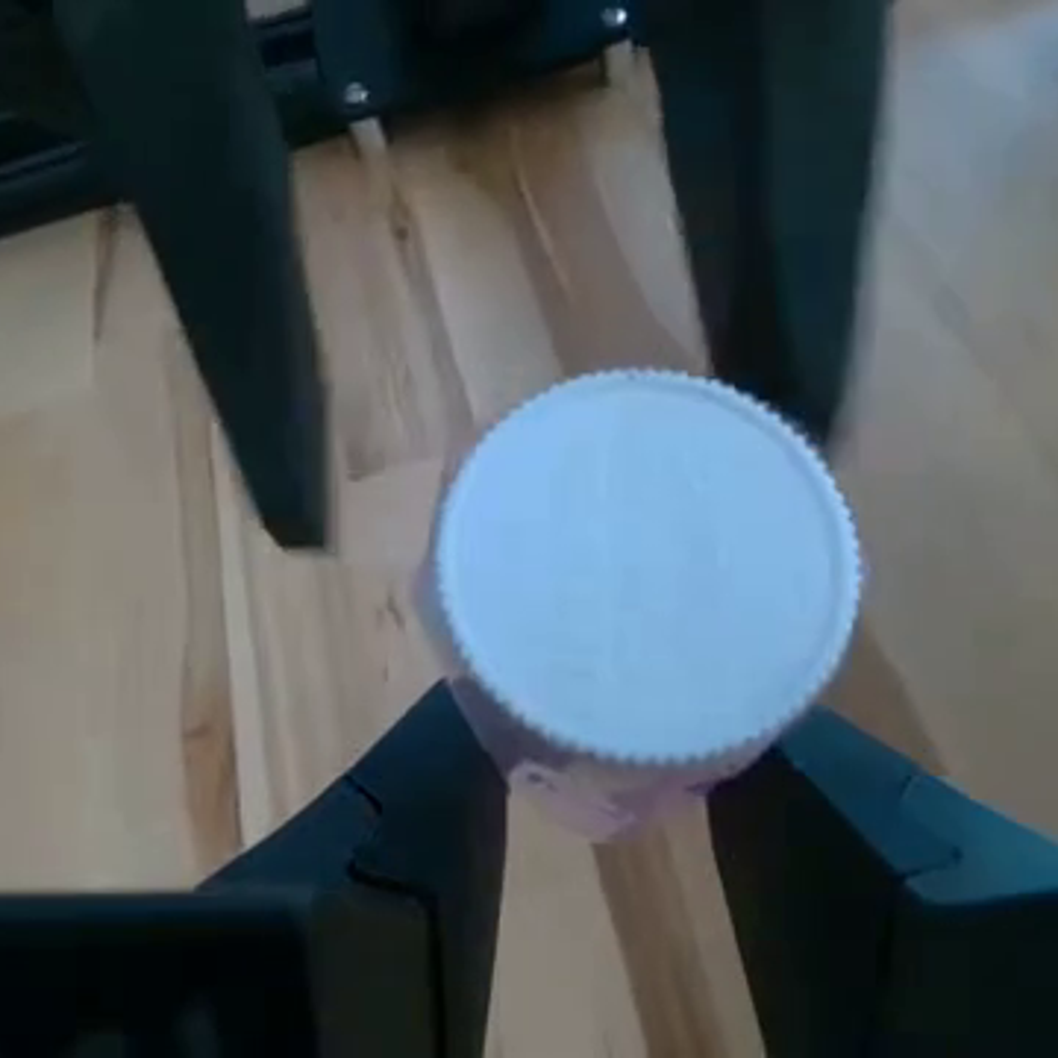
How wide must the gripper open to fit around the white cap seen at (648, 545), in cm? Number only. 2.7
What is the depth value of the white cap seen at (648, 545), in cm? Number only. 6.1
